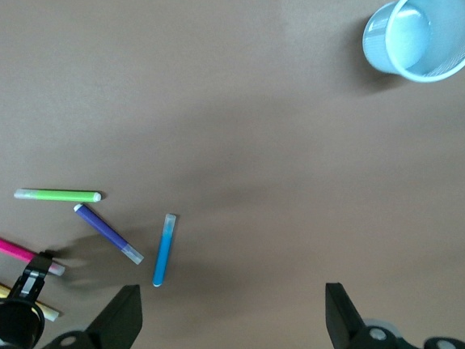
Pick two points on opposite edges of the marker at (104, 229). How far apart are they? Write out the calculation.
True span ~ 13.2 cm
Edges: (76, 205), (141, 260)
Apparent span = sqrt((141 - 76)**2 + (260 - 205)**2) = 85 px
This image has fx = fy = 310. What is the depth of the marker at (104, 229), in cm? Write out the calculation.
Depth = focal length * true span / apparent span = 310 * 13.2 / 85 = 48.1 cm
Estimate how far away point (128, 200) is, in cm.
47.8
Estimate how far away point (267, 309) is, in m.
0.527
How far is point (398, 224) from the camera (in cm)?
46.0
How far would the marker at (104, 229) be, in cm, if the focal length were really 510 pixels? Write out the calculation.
Depth = focal length * true span / apparent span = 510 * 13.2 / 85 = 79.2 cm
